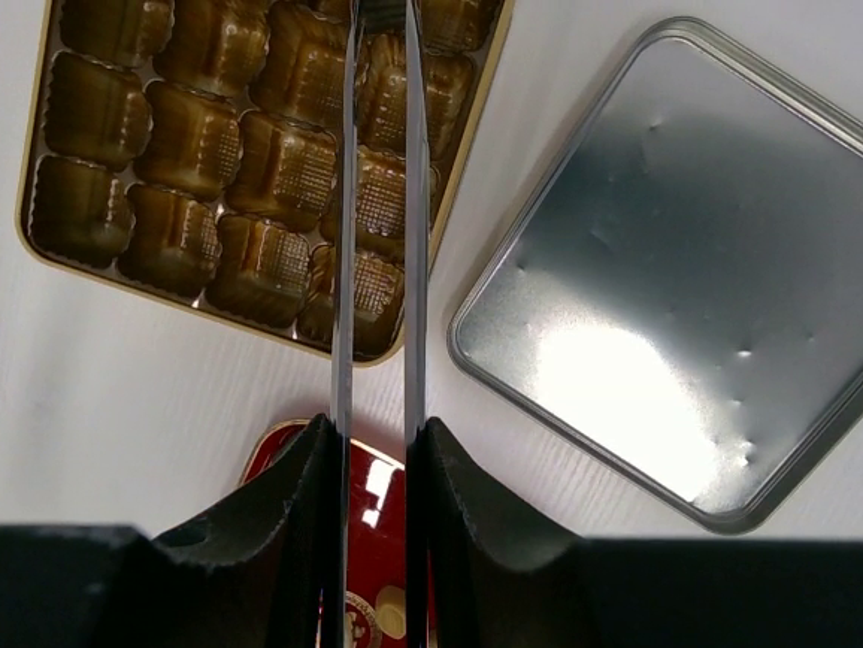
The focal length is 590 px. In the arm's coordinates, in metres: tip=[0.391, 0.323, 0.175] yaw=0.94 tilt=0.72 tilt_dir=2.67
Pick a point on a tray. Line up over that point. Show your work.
Tray: at (666, 305)
Spot straight below the gripper: (424, 345)
Gap right in the picture ≈ 0.117 m
Gap up in the picture ≈ 0.023 m
Picture right, in the arm's axes = (cos(yaw), sin(yaw)) = (cos(0.94), sin(0.94)) = (0.590, 0.808)
Picture up, in the arm's axes = (-sin(yaw), cos(yaw)) = (-0.808, 0.590)
Move = gap right × picture right + gap up × picture up = 0.117 × (0.590, 0.808) + 0.023 × (-0.808, 0.590) = (0.050, 0.108) m
New position = tip + move = (0.391, 0.323) + (0.050, 0.108) = (0.441, 0.431) m
Distance to move = √(0.050² + 0.108²) = 0.119 m
Lined up to begin with (within 0.02 m)? 0.119 ≥ 0.02, so no
